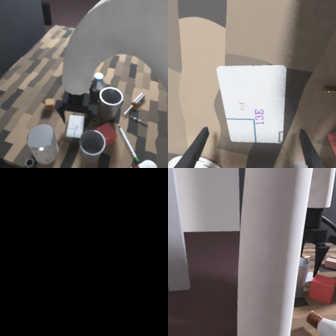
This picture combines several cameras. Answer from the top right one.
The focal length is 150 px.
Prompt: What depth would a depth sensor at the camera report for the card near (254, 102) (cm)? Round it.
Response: 13 centimeters from the camera.

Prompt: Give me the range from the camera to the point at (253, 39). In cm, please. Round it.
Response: I'd estimate 10 centimeters.

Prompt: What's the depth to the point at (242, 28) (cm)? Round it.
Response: The point at (242, 28) sits about 10 centimeters away.

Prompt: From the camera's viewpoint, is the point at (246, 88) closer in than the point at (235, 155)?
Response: Yes

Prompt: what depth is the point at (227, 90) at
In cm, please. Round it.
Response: Approximately 13 centimeters.

